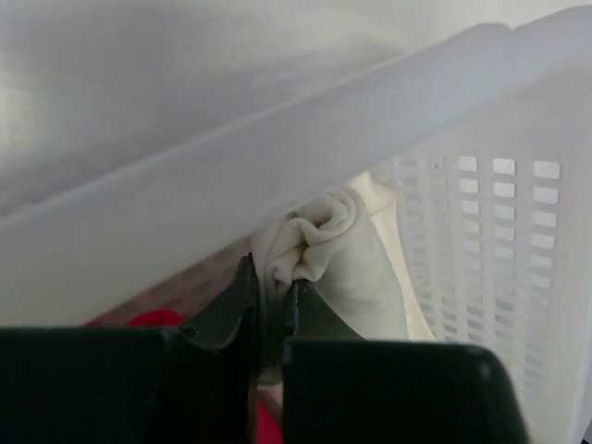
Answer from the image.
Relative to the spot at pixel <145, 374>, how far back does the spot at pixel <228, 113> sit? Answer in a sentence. How much farther the spot at pixel <228, 113> is than the spot at pixel <145, 374> from the camera: 11.9 centimetres.
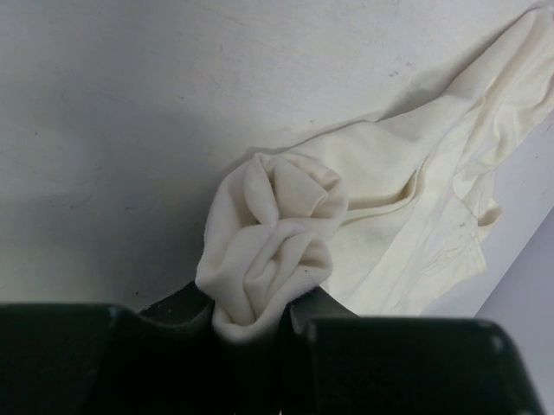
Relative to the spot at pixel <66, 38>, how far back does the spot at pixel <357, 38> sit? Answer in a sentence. How much farther the spot at pixel <357, 38> is than the spot at pixel <66, 38> from the camera: 5.0 centimetres.
